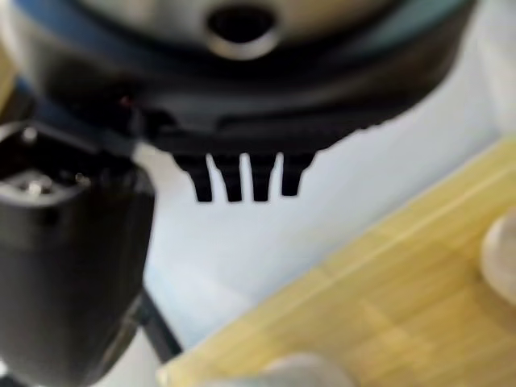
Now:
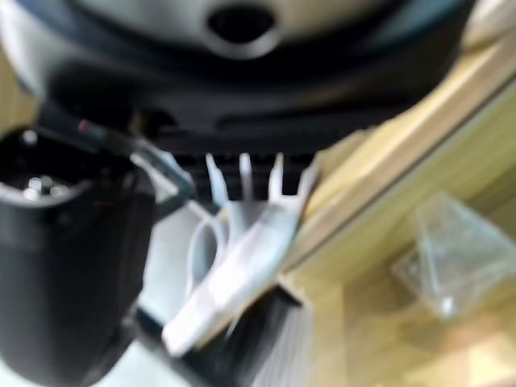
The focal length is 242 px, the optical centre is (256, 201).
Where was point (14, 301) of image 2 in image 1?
on the gripper
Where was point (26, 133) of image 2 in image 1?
on the gripper
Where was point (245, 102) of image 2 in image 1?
on the gripper
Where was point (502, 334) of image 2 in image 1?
out of view
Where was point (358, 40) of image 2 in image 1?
on the gripper
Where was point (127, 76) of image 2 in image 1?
on the gripper
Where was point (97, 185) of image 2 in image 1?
on the gripper
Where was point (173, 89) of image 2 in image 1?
on the gripper
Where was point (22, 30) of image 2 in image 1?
on the gripper
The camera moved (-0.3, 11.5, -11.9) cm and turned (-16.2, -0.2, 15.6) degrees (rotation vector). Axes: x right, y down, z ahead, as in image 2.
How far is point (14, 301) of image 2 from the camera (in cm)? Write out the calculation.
Match in image 1: it moves with the camera, so can't triangulate
Depth by eye ≈ 6.8 cm
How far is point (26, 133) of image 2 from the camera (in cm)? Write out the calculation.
Match in image 1: it moves with the camera, so can't triangulate
Depth by eye ≈ 6.3 cm
